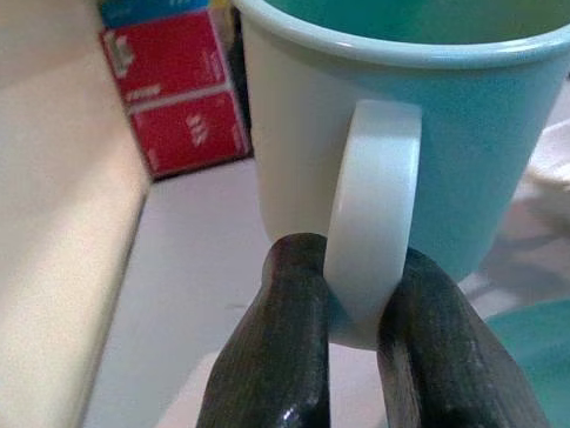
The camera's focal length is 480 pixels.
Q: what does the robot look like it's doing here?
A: it seems to be gripping a mug by its handle.
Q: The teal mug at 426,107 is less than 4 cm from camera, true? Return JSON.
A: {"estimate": false}
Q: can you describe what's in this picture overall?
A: a pale teal mug stands on a white surface, with two dark gripper fingers on either side of its handle. behind it on the left is a red box-like item with something blue on top, next to a cream-coloured wall or panel. part of something green shows at the lower right.
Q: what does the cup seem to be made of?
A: glazed ceramic, by the look of it
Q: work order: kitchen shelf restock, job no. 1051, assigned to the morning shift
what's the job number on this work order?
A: job no. 1051
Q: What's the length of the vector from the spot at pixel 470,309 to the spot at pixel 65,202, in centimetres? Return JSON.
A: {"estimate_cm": 37.7}
